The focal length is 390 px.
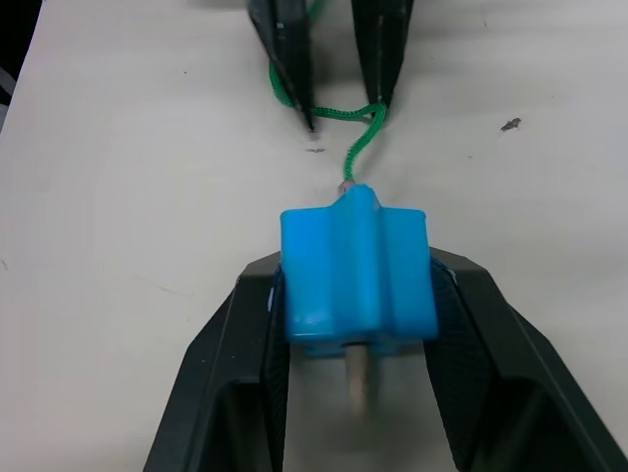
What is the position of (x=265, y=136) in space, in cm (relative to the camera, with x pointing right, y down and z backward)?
(-1.5, -3.1, -12.1)

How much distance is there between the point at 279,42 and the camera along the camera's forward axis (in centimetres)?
10.5

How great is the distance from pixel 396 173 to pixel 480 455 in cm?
7.2

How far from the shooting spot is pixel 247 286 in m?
0.073

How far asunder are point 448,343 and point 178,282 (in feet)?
0.224

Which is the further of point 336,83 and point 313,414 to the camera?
point 336,83

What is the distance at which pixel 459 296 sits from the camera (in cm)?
6.9

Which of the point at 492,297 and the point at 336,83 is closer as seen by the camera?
the point at 492,297

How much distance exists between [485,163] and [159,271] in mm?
97

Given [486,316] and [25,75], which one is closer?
[486,316]

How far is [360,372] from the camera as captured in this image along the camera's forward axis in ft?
0.285

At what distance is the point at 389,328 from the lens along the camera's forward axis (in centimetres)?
7.2

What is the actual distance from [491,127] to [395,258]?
0.221 ft

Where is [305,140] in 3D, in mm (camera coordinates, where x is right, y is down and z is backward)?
(-3, -29, -121)

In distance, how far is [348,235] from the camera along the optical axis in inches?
3.05

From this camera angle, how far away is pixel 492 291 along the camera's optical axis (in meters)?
0.070

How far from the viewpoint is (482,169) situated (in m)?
0.114

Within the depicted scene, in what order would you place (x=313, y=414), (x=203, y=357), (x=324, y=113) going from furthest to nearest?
(x=324, y=113)
(x=313, y=414)
(x=203, y=357)

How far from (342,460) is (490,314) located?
0.145 feet

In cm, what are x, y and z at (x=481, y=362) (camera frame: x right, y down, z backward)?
(2.6, 2.0, -6.1)

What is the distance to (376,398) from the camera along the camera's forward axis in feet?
0.287

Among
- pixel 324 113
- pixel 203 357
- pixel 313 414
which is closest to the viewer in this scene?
pixel 203 357

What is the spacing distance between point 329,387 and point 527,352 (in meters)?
0.045
